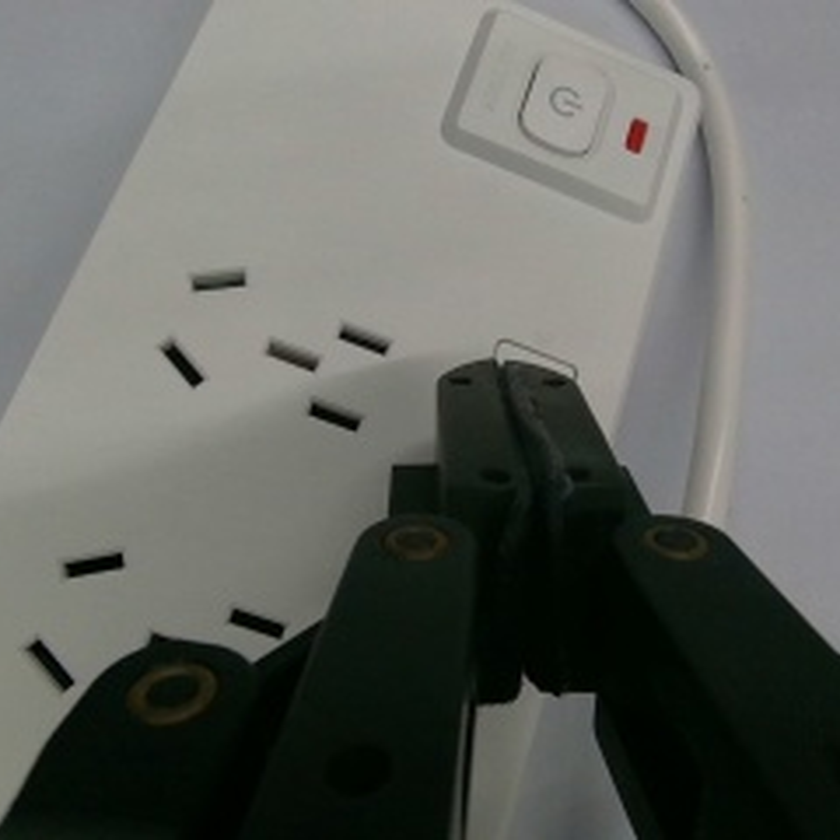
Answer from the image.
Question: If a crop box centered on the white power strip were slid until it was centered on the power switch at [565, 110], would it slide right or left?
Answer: right

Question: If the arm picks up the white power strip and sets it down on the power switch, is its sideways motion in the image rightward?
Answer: yes

